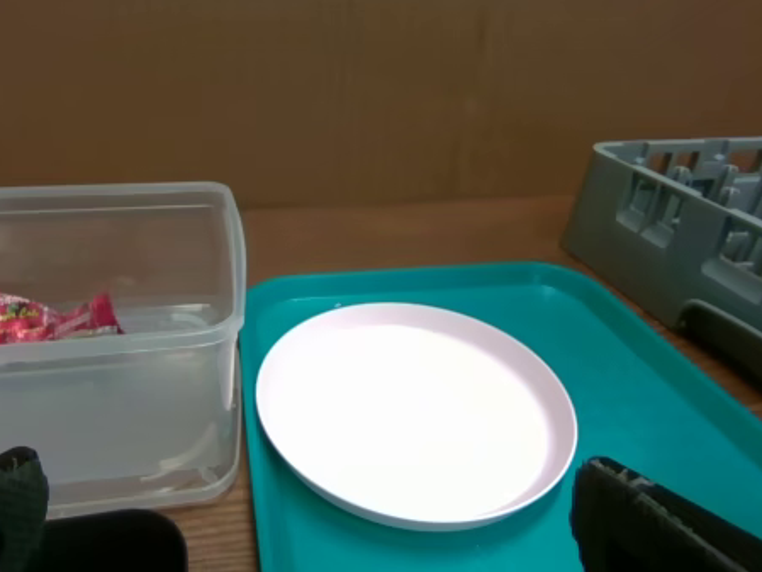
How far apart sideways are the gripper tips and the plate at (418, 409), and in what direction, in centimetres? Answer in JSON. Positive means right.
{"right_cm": 6.5}
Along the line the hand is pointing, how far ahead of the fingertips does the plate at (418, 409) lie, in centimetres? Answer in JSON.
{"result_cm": 20.0}
